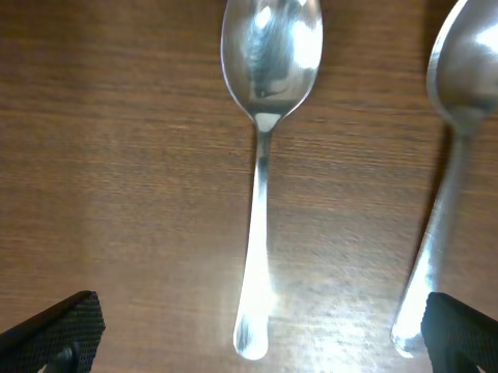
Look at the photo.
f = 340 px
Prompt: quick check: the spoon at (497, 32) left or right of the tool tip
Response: right

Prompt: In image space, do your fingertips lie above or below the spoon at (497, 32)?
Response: below

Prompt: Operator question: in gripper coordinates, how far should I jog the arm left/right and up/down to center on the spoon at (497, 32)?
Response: right by 9.1 cm, then up by 7.1 cm

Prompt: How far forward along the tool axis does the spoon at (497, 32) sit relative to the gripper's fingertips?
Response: around 6.8 cm

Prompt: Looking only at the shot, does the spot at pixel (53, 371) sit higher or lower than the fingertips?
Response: lower

